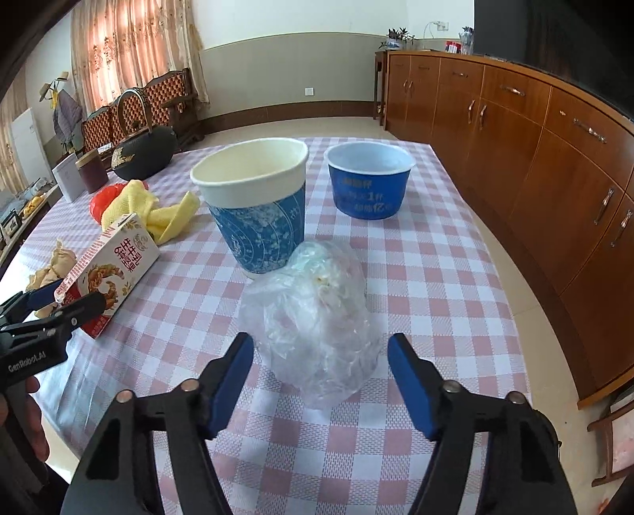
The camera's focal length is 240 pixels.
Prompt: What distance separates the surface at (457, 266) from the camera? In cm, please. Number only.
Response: 17.4

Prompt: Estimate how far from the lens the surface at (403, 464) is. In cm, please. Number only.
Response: 8.9

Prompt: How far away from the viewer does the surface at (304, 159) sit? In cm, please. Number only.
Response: 12.2

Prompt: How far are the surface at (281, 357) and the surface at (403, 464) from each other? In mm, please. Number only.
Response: 85

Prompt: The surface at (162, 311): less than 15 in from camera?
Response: yes

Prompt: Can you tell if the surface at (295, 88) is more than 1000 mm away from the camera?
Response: yes

